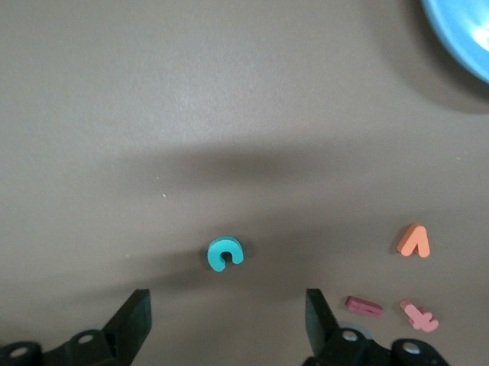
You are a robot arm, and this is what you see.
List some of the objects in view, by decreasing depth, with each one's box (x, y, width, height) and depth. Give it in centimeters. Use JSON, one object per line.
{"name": "orange foam letter", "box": [397, 223, 33, 35], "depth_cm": 21.8}
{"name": "light blue foam piece", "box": [207, 236, 37, 36], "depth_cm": 20.7}

